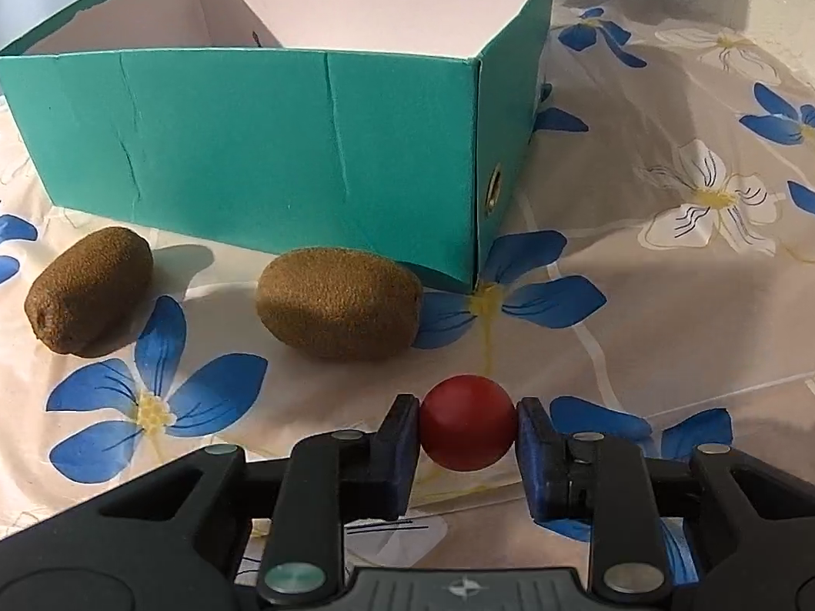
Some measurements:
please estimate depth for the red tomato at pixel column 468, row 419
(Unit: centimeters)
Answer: 13.0 centimeters.
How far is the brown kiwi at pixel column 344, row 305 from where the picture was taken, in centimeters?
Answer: 20.8 centimeters.
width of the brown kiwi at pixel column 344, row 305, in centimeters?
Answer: 4.4 centimeters.
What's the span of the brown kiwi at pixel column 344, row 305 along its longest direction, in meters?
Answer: 0.065 meters.
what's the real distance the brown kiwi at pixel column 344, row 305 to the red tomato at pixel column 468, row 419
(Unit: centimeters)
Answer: 9.3 centimeters.
